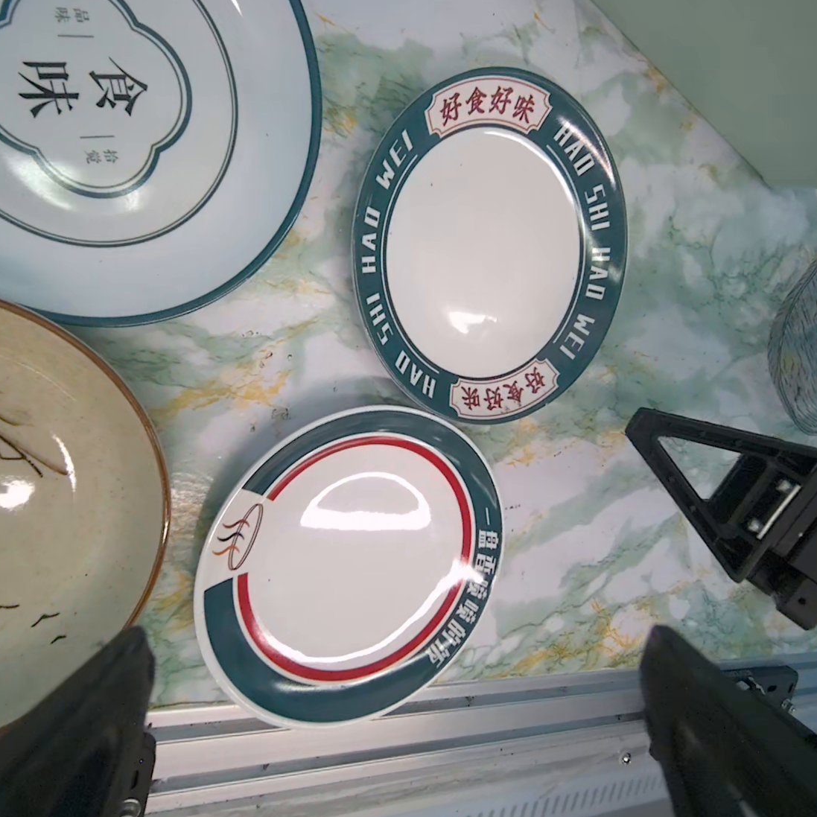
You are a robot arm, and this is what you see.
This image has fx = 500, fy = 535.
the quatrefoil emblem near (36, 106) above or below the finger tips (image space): above
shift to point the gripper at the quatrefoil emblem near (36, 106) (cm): left: 14 / up: 9
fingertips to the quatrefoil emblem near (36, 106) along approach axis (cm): 16
